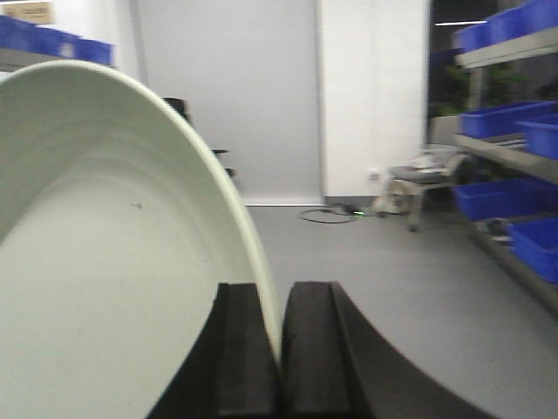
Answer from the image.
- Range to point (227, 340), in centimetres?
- Approx. 8.8 cm.
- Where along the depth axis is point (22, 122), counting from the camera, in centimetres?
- Approx. 17.6 cm.
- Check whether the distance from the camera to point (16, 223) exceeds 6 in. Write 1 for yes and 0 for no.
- 1
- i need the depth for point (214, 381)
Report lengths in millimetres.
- Approx. 77 mm.
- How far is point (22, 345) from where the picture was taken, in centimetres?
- Approx. 18.9 cm.
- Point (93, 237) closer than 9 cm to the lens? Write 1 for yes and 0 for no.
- 0
